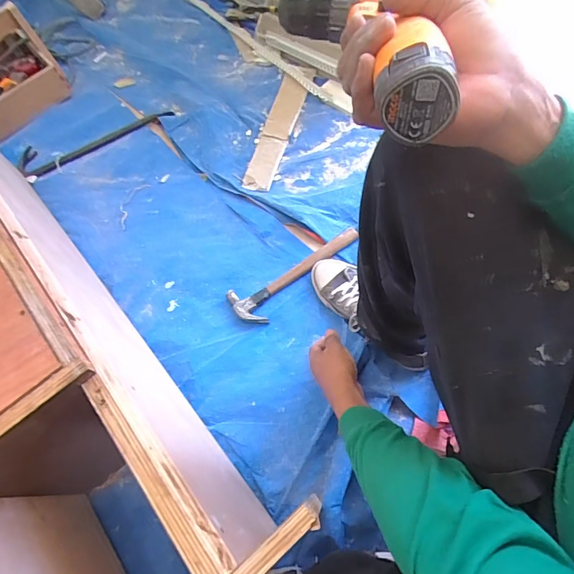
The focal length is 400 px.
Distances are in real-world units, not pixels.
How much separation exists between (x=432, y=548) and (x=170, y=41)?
143.5cm

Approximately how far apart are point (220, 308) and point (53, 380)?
0.413m

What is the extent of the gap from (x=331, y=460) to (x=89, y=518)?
41.8cm

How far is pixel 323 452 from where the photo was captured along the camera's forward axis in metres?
0.703

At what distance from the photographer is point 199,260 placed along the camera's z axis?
0.902 meters

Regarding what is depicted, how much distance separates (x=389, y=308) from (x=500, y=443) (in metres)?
0.284

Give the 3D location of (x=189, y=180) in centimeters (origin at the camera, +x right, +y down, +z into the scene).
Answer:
(-24.5, -26.6, 99.5)

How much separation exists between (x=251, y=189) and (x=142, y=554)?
0.756 metres

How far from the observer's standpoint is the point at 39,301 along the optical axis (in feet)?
1.637

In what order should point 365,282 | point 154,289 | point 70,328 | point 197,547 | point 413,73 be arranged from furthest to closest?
point 154,289
point 365,282
point 70,328
point 197,547
point 413,73

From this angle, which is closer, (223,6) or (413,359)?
(413,359)

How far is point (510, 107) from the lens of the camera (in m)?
0.276

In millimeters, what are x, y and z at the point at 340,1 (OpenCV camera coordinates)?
(45, -240, 334)

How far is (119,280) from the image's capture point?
894mm

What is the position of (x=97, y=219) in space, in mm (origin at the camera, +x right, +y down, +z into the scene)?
(-463, -165, 971)

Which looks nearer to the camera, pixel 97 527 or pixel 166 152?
pixel 97 527

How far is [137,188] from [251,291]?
421 mm

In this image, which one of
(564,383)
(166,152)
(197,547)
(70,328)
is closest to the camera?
(564,383)

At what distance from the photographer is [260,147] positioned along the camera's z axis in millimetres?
1007

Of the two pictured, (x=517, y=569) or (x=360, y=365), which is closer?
(x=517, y=569)

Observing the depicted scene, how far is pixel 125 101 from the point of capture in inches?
44.84

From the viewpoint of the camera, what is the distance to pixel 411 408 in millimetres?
712

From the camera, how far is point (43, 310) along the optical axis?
1.619ft
